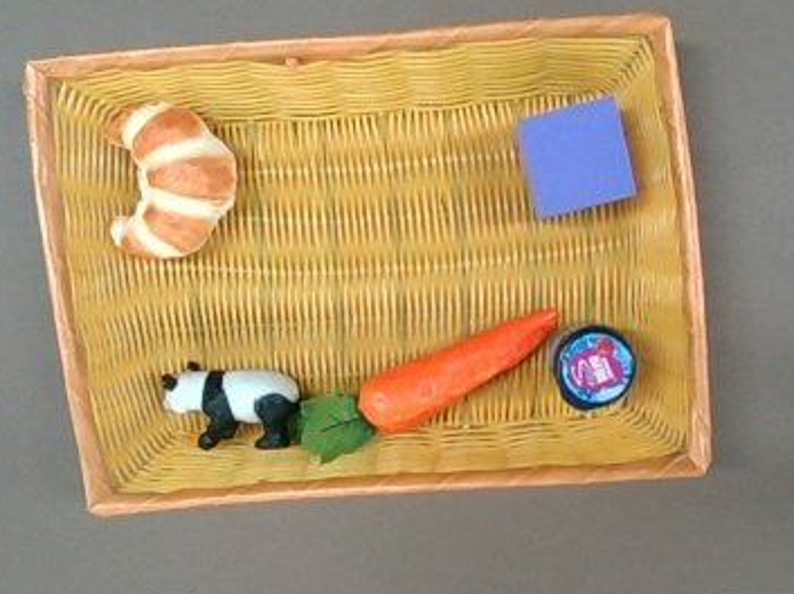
Operator: In this photo, which edge of the blue block at (574,147) faces toward the croissant: right or left?
Robot: Left
Operator: Set down on a tray, which would leave less free space on it, the basket at (383,237) or the blue block at (574,147)?
Robot: The basket
Operator: Someone meant to say 'the left one' of the blue block at (574,147) and the croissant, as the camera sees them, but said 'the right one' by mistake. Which did they intend, the croissant or the blue block at (574,147)?
Robot: The croissant
